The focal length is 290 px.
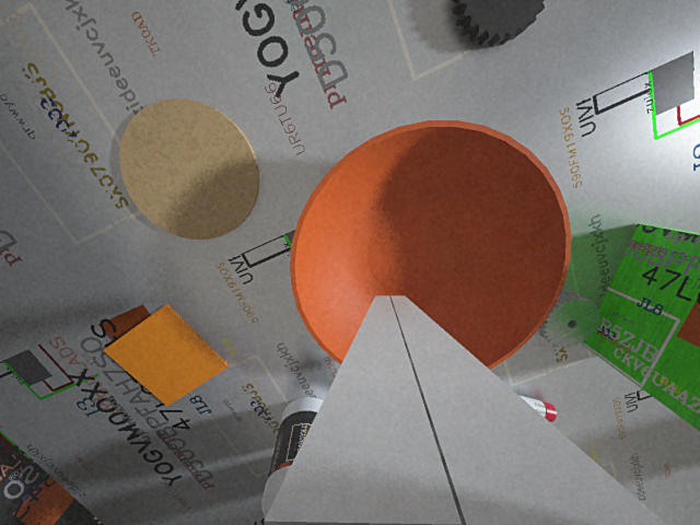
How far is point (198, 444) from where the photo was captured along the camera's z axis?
0.270 metres

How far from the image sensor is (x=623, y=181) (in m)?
0.204

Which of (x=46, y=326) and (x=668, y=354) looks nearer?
(x=668, y=354)

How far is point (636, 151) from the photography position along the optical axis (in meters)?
0.198

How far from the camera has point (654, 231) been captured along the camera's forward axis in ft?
0.659

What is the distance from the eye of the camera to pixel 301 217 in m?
0.159

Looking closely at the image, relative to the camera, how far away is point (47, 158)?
0.623 ft

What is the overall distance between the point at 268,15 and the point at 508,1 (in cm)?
13.6

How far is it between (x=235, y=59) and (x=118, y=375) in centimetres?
26.3

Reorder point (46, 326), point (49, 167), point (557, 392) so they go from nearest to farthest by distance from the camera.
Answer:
point (49, 167) < point (46, 326) < point (557, 392)

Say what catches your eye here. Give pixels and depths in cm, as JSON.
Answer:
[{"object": "tile", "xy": [166, 356], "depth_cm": 23.7}, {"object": "bowl", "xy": [434, 237], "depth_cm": 20.9}, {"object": "coaster", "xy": [189, 168], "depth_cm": 19.0}, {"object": "gear", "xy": [570, 321], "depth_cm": 23.1}, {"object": "box", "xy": [655, 318], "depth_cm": 19.3}]

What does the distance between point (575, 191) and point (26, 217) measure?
389 millimetres

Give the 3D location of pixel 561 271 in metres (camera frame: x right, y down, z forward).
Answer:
(0.128, 0.006, 0.173)

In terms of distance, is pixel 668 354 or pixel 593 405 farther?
pixel 593 405

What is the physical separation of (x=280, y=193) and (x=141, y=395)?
21.8 cm

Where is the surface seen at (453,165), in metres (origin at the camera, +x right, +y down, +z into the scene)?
(0.064, -0.060, 0.179)

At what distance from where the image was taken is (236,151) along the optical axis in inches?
7.39

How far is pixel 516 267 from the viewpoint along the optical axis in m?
0.197
